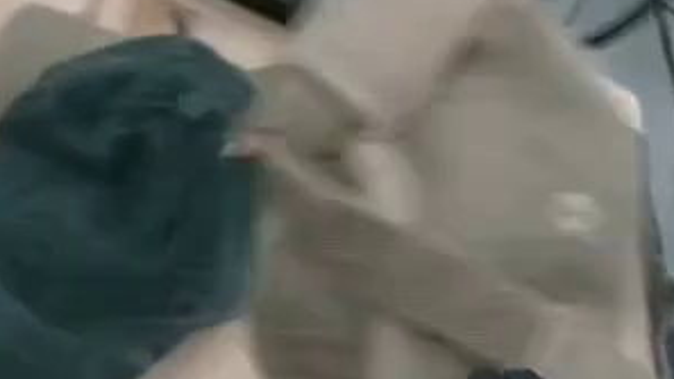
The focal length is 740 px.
Let me know the depth of the spot at pixel (80,89). Answer in millimeters. Just the number.
419

Is the spot at pixel (280,96) nearer than 100mm to the camera or not?
No

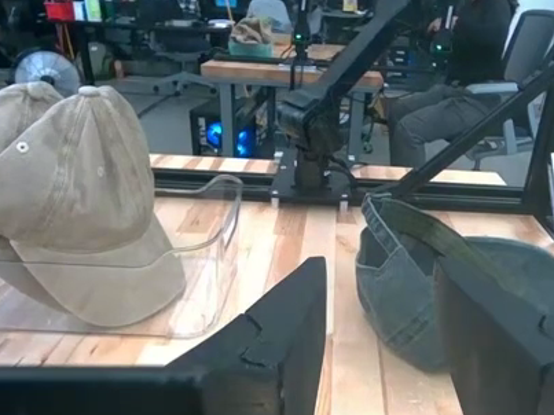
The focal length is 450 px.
Let me know the depth of the spot at pixel (370,41). Answer in millimeters. Just the number.
654

Is the spot at pixel (61,122) nearer than 900mm to the camera or not?
Yes

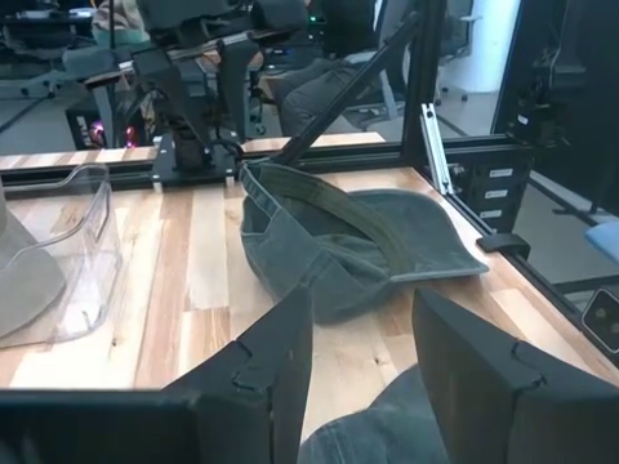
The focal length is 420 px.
Let me know the depth of the spot at pixel (5,141). Answer in millimeters. Just the number.
3145

Is the spot at pixel (437,155) nearer than 300mm to the camera or not?
No

